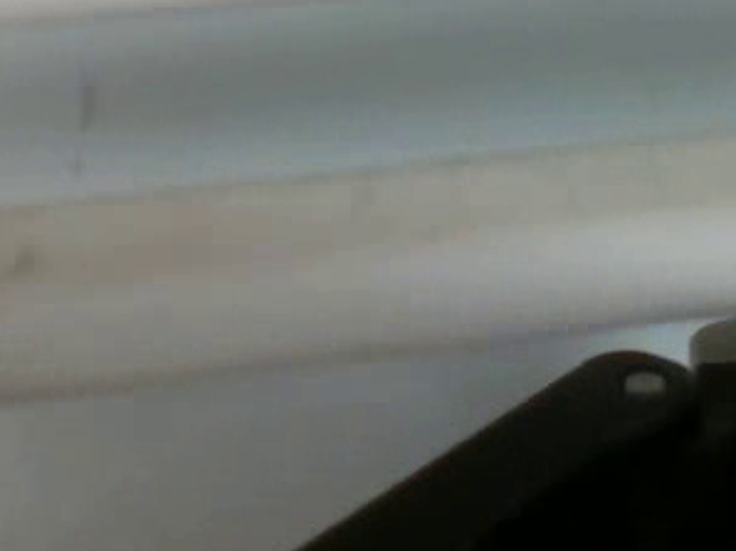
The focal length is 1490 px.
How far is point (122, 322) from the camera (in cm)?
16.1
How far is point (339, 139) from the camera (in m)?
0.307
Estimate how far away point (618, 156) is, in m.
0.173
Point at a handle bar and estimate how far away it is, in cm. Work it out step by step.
Location: (522, 263)
Edge pixels: (558, 155), (577, 327)
Size in the image = sqrt((577 - 558)^2 + (327 - 155)^2) = 173 px
Real size ≈ 2.0 cm
Depth = focal length * real size / size in the image = 1490 * 2.0 / 173 = 17.2 cm
